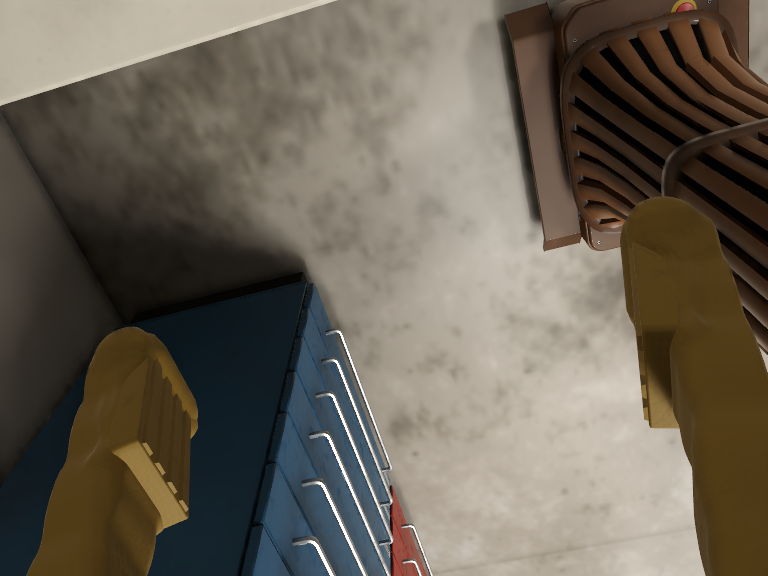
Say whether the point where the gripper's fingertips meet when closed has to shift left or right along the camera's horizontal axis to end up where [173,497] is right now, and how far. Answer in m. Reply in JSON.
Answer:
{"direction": "left", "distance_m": 0.040}

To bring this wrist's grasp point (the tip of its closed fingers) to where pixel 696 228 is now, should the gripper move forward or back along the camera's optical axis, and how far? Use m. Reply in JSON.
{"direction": "back", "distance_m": 0.027}

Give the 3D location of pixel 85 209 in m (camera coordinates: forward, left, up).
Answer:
(1.527, 0.764, 0.201)

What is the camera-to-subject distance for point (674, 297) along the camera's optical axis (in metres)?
0.10

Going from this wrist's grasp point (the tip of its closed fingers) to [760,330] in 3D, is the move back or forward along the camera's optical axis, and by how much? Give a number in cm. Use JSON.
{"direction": "forward", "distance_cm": 55.1}

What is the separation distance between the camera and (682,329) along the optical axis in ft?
0.29

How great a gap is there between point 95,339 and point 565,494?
1.56 meters

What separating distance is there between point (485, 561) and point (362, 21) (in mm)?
1877

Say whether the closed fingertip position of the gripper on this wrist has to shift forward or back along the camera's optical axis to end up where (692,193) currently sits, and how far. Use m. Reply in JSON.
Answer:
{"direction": "forward", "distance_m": 0.650}

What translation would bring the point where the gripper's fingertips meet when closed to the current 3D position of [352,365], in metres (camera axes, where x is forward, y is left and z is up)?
(1.393, 0.082, -0.192)

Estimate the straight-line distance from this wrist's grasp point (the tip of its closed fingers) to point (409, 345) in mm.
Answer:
1606

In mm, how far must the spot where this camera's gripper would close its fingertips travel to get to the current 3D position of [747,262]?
685

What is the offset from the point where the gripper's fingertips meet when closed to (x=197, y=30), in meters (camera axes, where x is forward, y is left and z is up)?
(0.353, 0.154, 0.218)

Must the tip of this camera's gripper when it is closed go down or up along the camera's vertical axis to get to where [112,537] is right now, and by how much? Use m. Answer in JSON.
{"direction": "down", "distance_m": 0.032}

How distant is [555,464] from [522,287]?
692mm

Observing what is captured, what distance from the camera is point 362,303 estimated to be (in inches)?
65.46

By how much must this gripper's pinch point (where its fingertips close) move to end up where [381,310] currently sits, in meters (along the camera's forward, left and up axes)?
(1.538, 0.009, -0.056)

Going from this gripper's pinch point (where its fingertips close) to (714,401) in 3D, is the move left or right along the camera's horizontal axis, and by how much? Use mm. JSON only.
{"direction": "right", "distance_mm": 42}

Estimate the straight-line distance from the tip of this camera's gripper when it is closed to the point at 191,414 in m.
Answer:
0.05

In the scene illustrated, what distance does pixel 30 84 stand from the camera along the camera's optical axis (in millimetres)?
510
